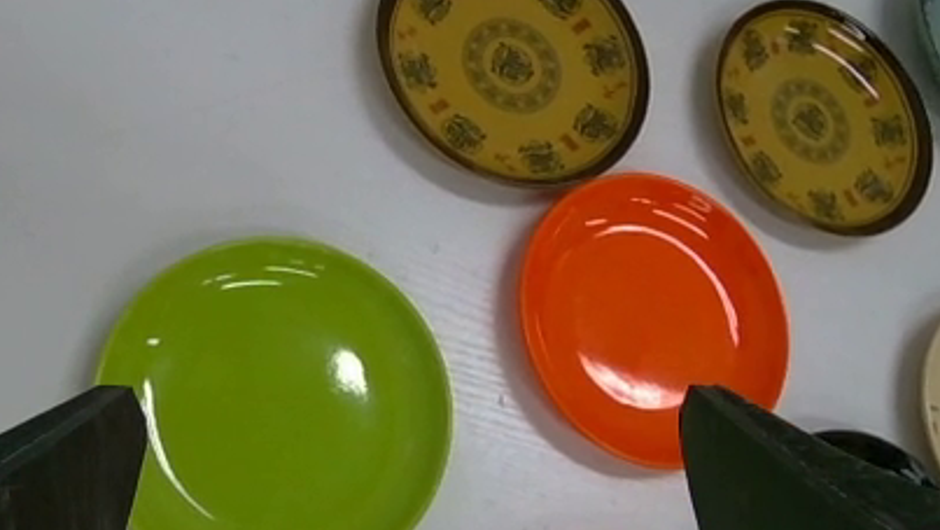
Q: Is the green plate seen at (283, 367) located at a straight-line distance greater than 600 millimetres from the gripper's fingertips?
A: No
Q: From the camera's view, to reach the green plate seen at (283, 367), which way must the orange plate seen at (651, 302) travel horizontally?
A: left
